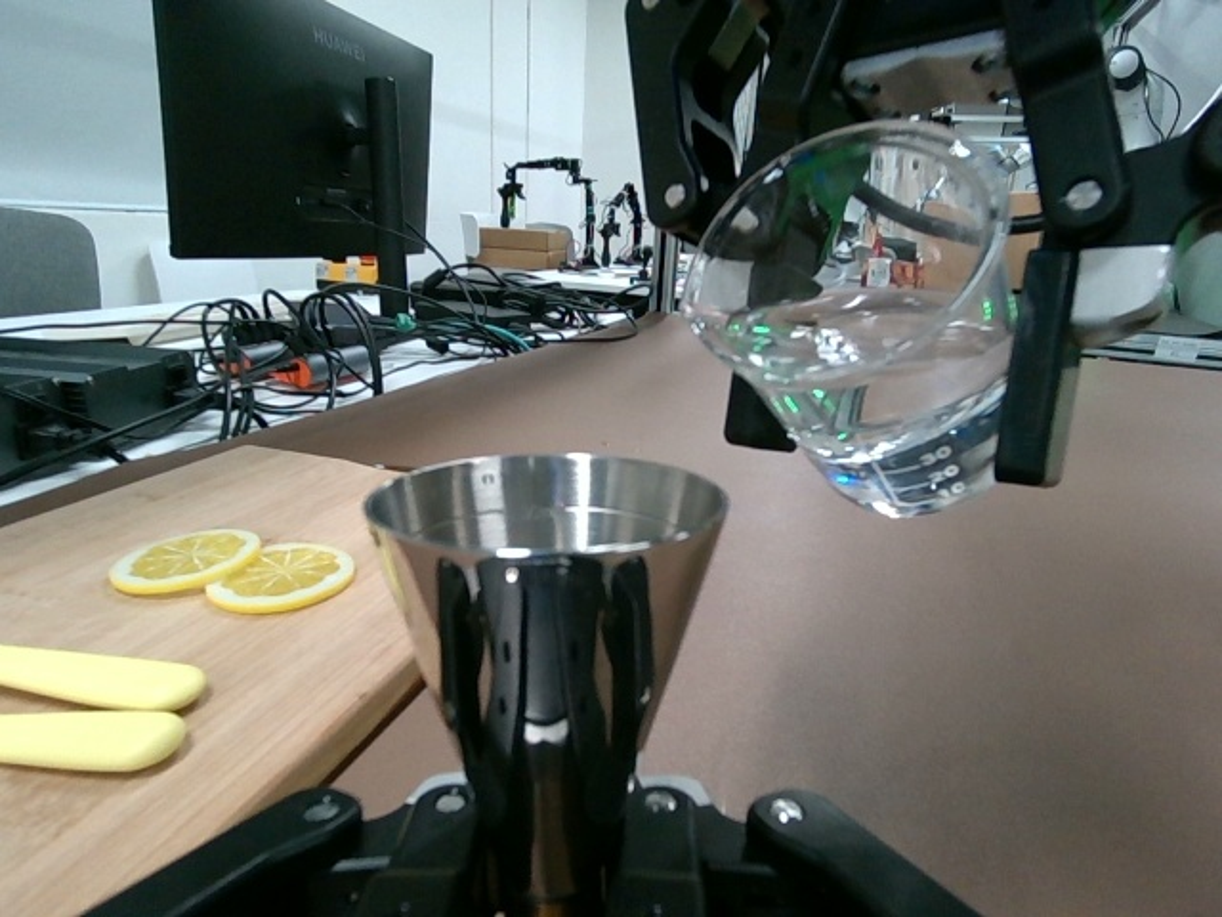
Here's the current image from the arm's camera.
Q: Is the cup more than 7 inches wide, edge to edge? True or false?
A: False.
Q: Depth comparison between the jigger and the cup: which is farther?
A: cup
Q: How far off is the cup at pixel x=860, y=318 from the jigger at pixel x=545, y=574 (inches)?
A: 4.0
